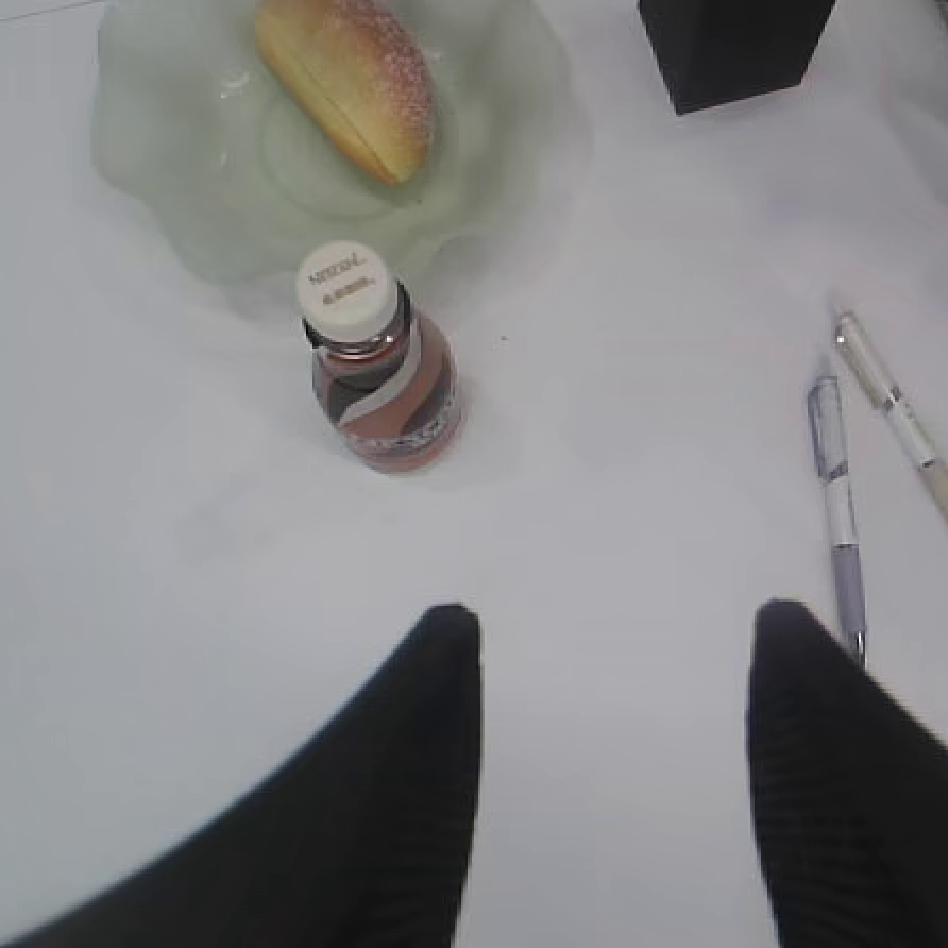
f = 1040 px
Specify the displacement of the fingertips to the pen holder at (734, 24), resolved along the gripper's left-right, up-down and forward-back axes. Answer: 5.9 centimetres right; 6.2 centimetres up; 42.1 centimetres forward.
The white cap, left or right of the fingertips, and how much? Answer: 8.6 centimetres left.
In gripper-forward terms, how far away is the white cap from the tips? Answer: ~23.3 centimetres.
